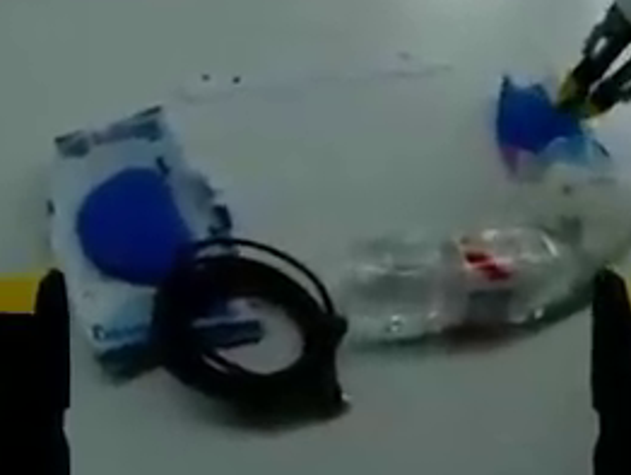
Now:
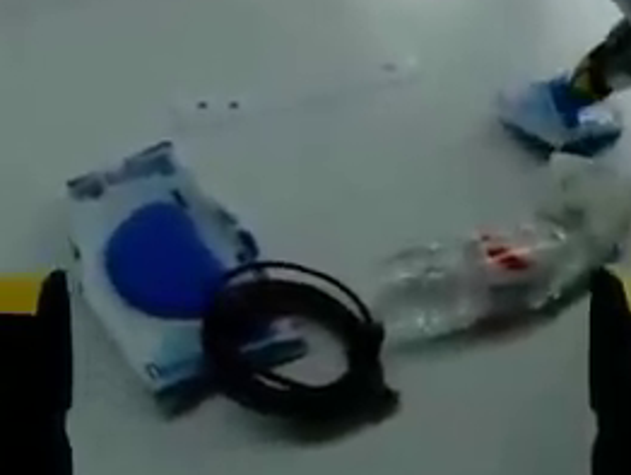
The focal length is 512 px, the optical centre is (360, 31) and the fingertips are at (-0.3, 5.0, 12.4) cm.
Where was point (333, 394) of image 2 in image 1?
[273, 382]
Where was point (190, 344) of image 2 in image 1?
[143, 312]
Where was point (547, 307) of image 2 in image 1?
[529, 323]
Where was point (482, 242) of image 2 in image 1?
[461, 245]
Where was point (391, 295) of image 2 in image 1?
[359, 288]
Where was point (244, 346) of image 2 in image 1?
[197, 320]
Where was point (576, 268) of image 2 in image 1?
[565, 287]
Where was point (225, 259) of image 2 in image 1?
[197, 230]
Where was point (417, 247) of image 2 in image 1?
[390, 240]
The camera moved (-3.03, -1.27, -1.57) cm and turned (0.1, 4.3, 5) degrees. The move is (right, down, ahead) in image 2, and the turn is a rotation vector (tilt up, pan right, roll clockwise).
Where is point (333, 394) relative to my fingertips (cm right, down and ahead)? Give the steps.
Match in image 1: (273, 382)
Lens distortion: too large to triangulate
Depth by eye ≈ 24.1 cm
Right of the camera ≈ -1.5 cm
Down from the camera ≈ 20.9 cm
From the fingertips = (right, down, depth) - fingertips = (-1.5, 20.9, 24.1) - (-0.3, 5.0, 12.4) = (-1.2, 15.9, 11.7) cm
If I closed now, would that point be between the fingertips? no
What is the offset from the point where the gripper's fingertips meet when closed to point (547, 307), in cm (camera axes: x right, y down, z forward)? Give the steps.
Match in image 1: (529, 323)
Lens distortion: too large to triangulate
Depth by eye ≈ 30.0 cm
Right of the camera ≈ 13.0 cm
Down from the camera ≈ 19.1 cm
From the fingertips = (right, down, depth) - fingertips = (13.0, 19.1, 30.0) - (-0.3, 5.0, 12.4) = (13.3, 14.1, 17.6) cm
If I closed now, would that point be between the fingertips? no
